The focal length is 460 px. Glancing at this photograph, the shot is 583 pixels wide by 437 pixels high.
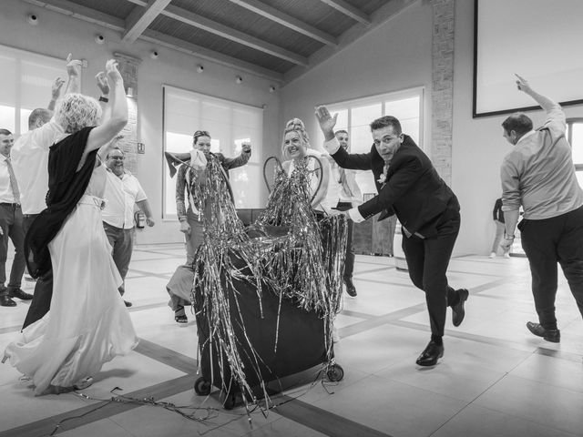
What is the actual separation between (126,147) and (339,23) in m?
6.12

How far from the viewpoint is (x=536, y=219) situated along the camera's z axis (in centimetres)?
282

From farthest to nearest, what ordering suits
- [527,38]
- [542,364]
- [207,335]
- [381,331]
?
[527,38] > [381,331] > [542,364] > [207,335]

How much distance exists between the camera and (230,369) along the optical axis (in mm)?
1898

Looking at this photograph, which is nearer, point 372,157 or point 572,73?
point 372,157

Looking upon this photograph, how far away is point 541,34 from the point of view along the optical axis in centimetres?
879

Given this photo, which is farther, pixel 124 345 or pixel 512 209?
pixel 512 209

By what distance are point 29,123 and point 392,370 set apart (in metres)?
2.80

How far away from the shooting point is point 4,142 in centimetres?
420

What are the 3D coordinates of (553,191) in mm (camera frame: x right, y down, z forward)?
(1551, -159, 2750)

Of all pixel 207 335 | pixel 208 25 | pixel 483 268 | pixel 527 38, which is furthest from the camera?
pixel 208 25

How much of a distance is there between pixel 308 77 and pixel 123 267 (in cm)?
1043

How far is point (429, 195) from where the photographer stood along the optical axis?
2443 millimetres

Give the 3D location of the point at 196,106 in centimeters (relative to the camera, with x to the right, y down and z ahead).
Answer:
(-246, -290, 1198)

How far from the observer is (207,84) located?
40.1 feet

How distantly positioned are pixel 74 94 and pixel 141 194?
81.4 inches

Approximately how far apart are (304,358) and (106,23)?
33.3ft

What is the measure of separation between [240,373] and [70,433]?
65 cm

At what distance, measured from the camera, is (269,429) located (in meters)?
1.75

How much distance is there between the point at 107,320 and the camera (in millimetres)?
2223

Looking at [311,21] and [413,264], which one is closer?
[413,264]

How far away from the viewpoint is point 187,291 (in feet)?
10.5

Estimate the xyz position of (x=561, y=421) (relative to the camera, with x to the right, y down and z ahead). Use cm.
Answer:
(106, 79, 181)
